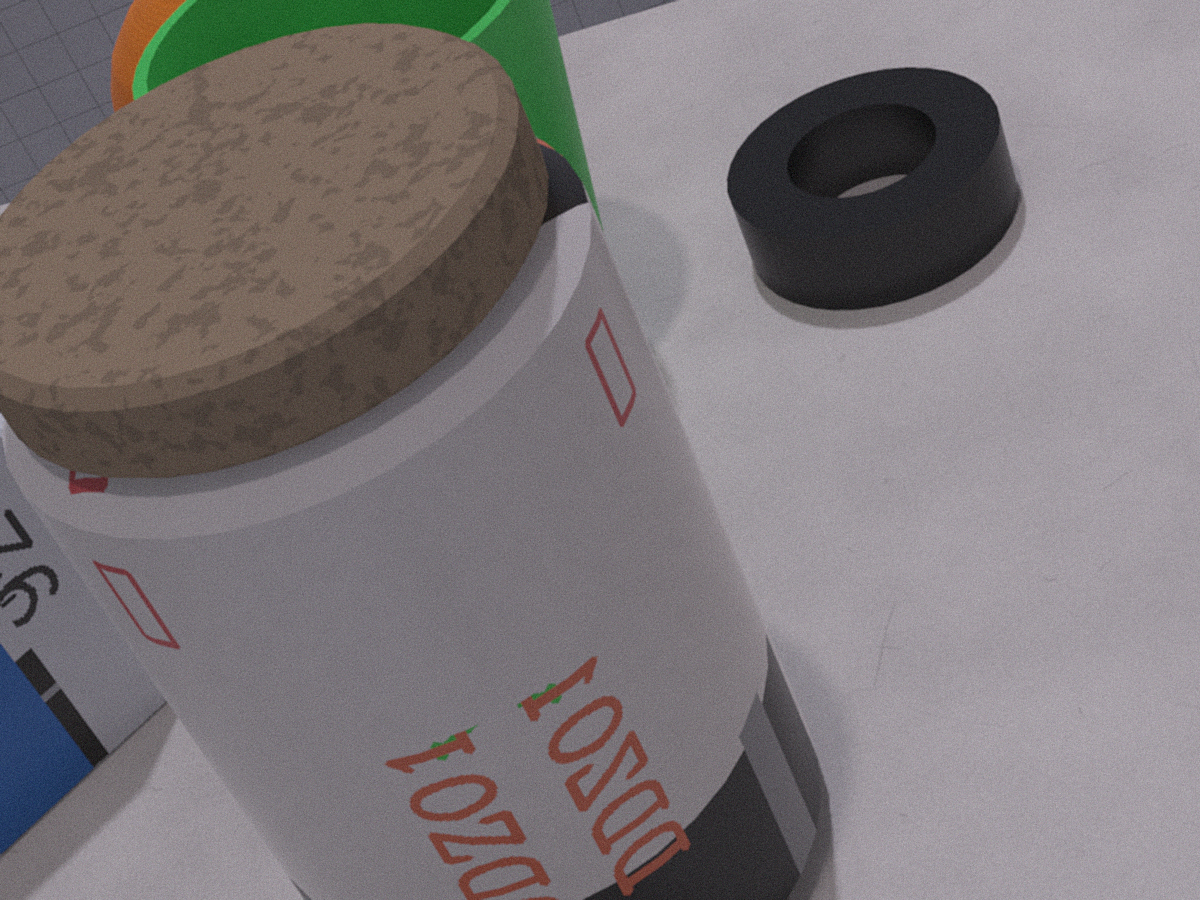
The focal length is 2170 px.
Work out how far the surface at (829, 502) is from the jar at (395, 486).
16.2 centimetres
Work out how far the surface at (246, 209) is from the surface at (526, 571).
5.7 centimetres
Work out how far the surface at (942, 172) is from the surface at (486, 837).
19.8 centimetres
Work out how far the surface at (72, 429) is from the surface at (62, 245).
3.4 centimetres
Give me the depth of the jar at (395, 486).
25.8 centimetres
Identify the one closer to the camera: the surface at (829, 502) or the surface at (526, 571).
the surface at (526, 571)
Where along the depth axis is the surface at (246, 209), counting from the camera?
27.2 centimetres
